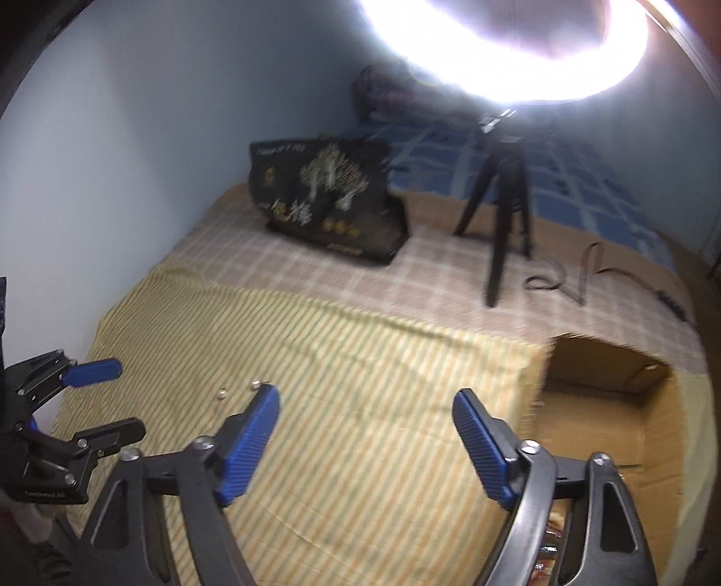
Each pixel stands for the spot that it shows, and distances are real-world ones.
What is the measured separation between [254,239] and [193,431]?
29.8cm

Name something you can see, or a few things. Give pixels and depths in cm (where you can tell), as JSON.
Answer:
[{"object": "cardboard box", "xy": [599, 405]}, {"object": "earrings", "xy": [221, 395], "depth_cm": 24.3}]

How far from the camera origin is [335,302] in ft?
1.001

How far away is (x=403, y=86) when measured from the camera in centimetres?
71.6

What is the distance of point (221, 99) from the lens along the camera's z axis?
399 millimetres

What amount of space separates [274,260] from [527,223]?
1.100 feet

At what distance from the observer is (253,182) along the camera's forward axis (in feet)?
1.202

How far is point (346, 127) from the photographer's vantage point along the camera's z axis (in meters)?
0.854

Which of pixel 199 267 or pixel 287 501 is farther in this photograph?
pixel 199 267

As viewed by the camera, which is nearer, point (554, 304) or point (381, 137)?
point (554, 304)

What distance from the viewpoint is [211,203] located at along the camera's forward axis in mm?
503

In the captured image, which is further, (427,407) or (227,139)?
(227,139)

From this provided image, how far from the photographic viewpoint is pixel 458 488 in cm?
17.2

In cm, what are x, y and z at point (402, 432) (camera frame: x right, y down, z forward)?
(3.2, 9.6, 21.0)

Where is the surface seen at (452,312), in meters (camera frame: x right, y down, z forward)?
(0.093, -0.001, 0.280)

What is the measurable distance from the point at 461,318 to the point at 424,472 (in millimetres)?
157

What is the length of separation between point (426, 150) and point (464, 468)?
27.76 inches

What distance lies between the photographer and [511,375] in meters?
0.222
